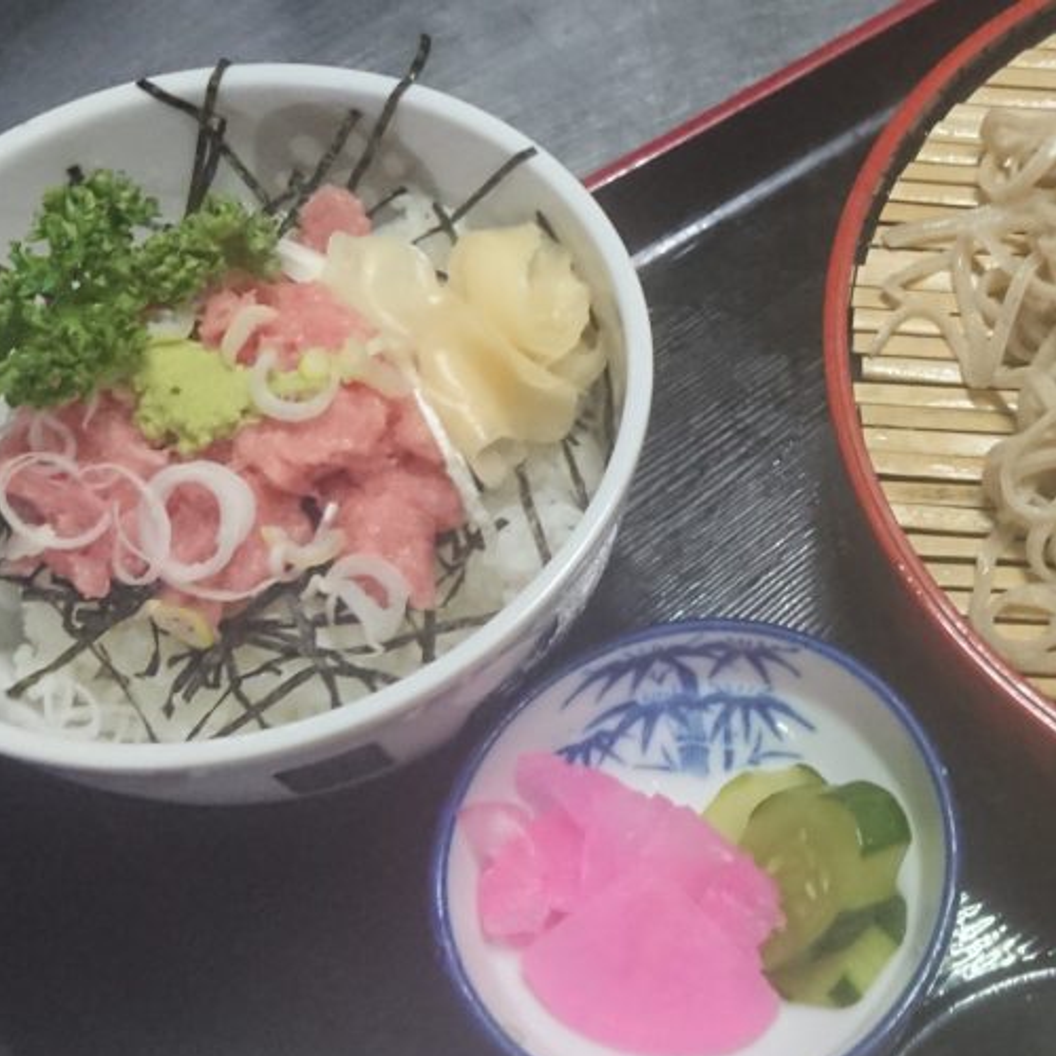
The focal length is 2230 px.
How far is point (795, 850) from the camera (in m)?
0.398
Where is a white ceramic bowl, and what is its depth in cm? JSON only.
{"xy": [691, 776], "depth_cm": 43.0}
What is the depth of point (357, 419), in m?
0.394
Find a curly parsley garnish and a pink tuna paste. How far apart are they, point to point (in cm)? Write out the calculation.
Curly parsley garnish: pixel (98, 286), depth ≈ 38.8 cm
Pink tuna paste: pixel (267, 459), depth ≈ 39.1 cm
Gap across the image ≈ 4.2 cm
Depth gap = 39.1 - 38.8 = 0.3 cm
Distance = sqrt(gap across the image^2 + depth gap^2) = sqrt(4.2^2 + 0.3^2) = 4.2 cm
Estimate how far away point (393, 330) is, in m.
0.406
